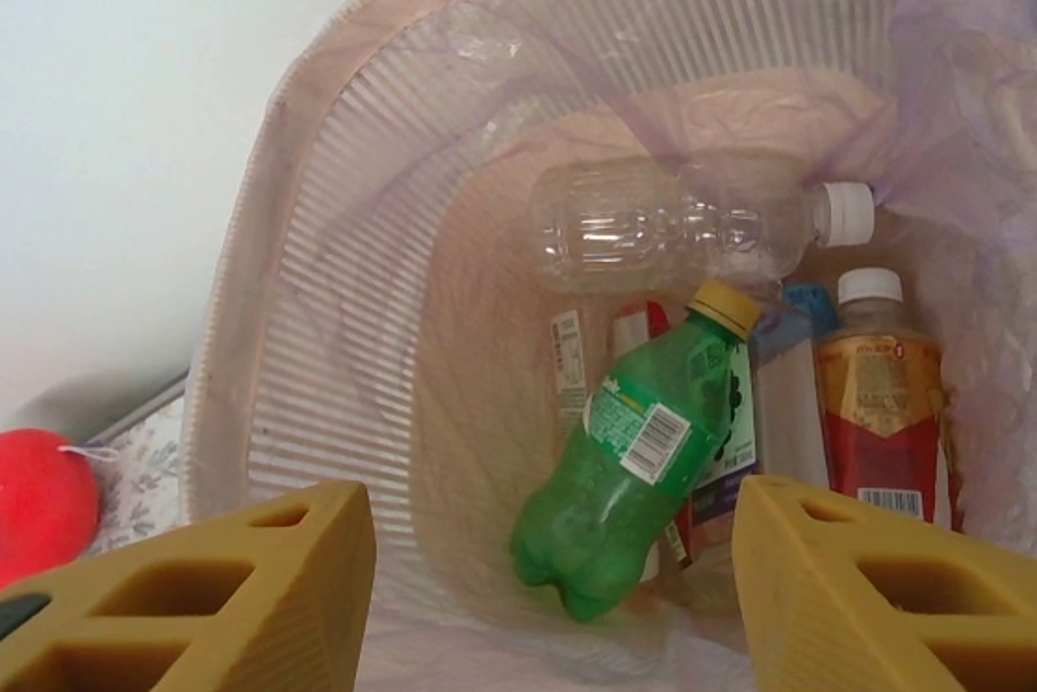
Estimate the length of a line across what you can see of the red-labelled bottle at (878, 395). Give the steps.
Actual size: about 5.3 cm
Endpoints: (819, 395), (943, 395)
Size in pixels = 943 - 819 = 124 px
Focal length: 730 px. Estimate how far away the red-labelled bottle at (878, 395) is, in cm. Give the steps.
Distance = focal length * actual size / size in pixels = 730 * 5.3 / 124 = 31.2 cm
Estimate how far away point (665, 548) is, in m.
0.349
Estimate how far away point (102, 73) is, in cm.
46.5
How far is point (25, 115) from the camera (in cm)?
46.8
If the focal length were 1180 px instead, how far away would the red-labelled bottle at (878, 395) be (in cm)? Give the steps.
Distance = focal length * actual size / size in pixels = 1180 * 5.3 / 124 = 50.4 cm
